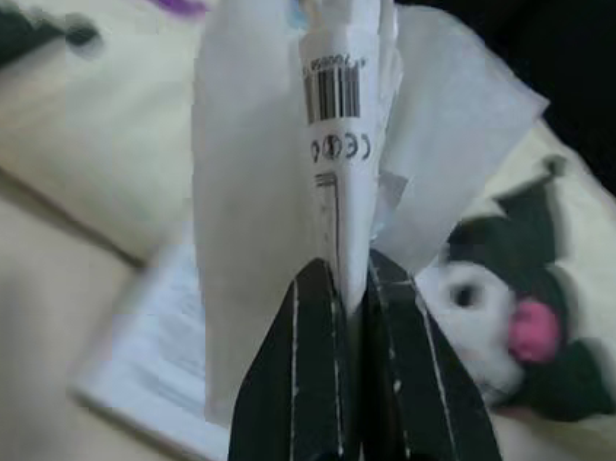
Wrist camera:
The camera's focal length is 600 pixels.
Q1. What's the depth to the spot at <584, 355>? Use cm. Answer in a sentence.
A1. The z-distance from the camera to the spot at <584, 355> is 39.1 cm.

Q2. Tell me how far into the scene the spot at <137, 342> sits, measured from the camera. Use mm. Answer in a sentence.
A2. Relative to the camera, the spot at <137, 342> sits at a depth of 282 mm.

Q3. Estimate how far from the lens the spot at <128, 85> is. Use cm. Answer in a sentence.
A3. Looking through the camera, the spot at <128, 85> is about 31.0 cm away.

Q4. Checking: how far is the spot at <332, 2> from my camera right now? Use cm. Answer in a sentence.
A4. In camera coordinates, the spot at <332, 2> has a depth of 11.5 cm.

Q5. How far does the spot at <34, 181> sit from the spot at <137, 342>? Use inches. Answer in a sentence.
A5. The straight-line distance between the spot at <137, 342> and the spot at <34, 181> is 3.8 in.

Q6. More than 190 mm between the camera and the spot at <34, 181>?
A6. yep

